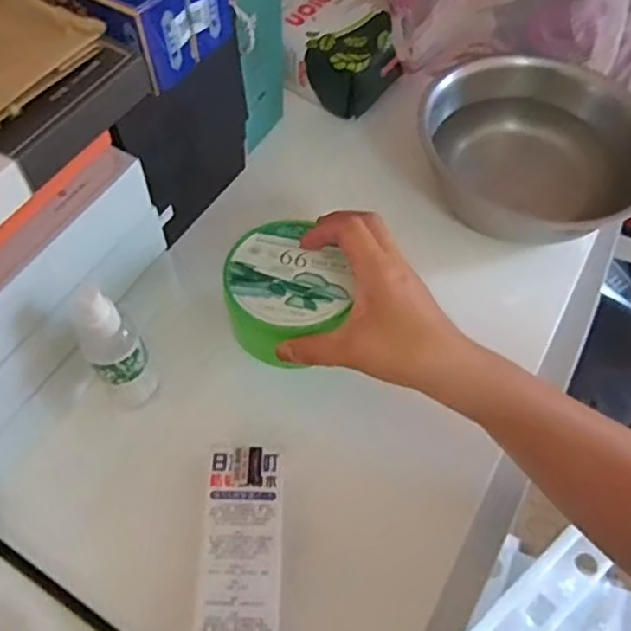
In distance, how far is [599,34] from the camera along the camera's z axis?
0.558 m

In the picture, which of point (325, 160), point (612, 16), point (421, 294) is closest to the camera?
point (421, 294)

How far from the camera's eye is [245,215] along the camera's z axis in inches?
24.87

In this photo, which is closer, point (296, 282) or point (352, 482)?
point (296, 282)

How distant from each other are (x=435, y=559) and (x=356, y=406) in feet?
0.396

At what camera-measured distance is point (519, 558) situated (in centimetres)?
108.4

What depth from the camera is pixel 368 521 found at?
474 millimetres

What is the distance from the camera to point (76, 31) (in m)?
0.333

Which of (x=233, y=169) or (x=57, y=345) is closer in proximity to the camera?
(x=57, y=345)

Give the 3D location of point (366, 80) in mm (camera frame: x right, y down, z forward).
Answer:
(49, -227, 595)

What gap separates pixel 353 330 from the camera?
0.403 meters

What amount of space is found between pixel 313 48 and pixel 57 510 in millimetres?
448

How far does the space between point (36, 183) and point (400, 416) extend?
309 mm

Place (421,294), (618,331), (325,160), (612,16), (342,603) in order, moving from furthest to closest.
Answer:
(618,331) → (325,160) → (612,16) → (342,603) → (421,294)

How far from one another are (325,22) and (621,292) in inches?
28.17

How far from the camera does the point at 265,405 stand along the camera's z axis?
493mm

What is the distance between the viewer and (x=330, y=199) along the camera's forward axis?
647 mm

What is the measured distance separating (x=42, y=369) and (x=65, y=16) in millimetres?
222

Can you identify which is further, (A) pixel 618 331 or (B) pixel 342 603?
(A) pixel 618 331

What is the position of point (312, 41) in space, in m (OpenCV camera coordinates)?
(-0.003, -0.263, 0.588)

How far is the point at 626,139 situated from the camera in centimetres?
58.7

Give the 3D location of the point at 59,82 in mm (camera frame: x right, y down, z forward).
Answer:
(-141, -128, 336)

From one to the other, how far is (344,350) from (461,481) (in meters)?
0.160
